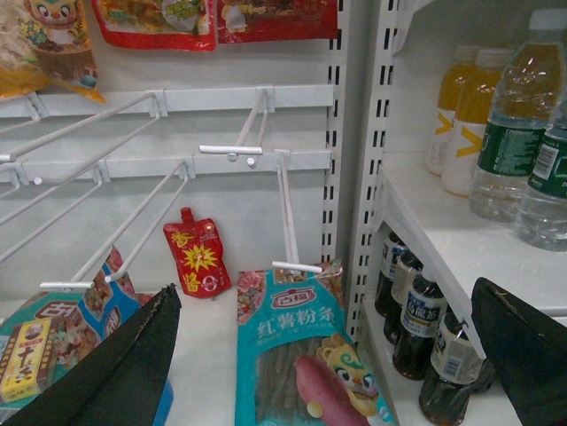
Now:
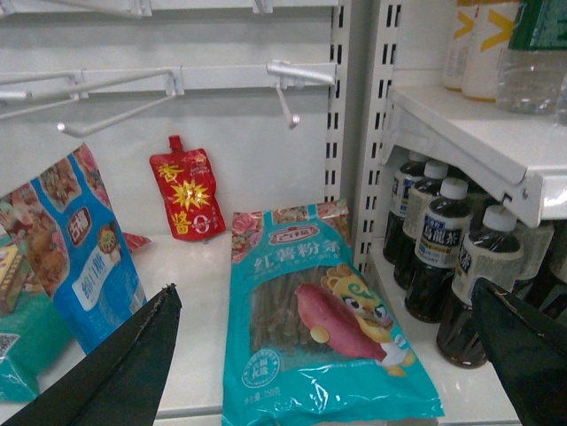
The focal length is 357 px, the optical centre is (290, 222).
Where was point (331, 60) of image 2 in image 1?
[327, 146]
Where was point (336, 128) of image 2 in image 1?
[331, 198]
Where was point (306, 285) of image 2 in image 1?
[304, 356]
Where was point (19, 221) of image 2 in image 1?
[71, 343]
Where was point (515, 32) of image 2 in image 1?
[482, 153]
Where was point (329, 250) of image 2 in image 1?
[324, 319]
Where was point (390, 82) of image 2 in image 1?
[380, 161]
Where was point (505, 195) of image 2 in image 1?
[463, 321]
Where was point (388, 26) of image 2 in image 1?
[378, 116]
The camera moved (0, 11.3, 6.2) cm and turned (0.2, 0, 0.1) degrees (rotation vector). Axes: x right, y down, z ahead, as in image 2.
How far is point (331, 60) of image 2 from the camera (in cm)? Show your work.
In image 1: (327, 146)
Lens distortion: small
Without the rotation = (327, 146) rotated by (-0.2, 0, -0.1) degrees = (327, 147)
Parallax in y = 147 - 60 = 87 px
Pixels from centre = 147 - 222 = -75 px
Depth = (focal length * move down - pixels from centre * move ahead) / parallax = (357 * 11.3 - (-75) * 6.2) / 87 = (4034.1 - (-465)) / 87 = 4499.1 / 87 = 51.7 cm
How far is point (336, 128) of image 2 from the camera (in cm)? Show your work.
In image 1: (331, 198)
Lens distortion: small
Without the rotation = (331, 198) rotated by (-0.2, 0, -0.1) degrees = (331, 199)
Parallax in y = 199 - 128 = 71 px
Pixels from centre = 199 - 222 = -23 px
Depth = (focal length * move down - pixels from centre * move ahead) / parallax = (357 * 11.3 - (-23) * 6.2) / 71 = (4034.1 - (-142.6)) / 71 = 4176.7 / 71 = 58.8 cm
